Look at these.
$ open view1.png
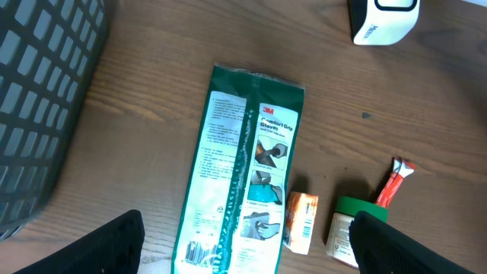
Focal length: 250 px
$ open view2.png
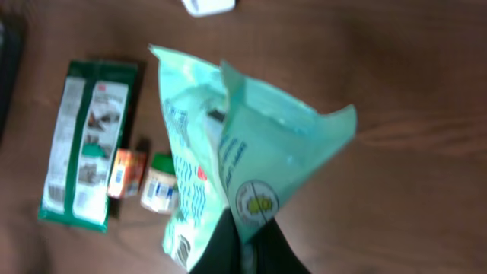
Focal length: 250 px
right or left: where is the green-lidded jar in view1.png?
Right

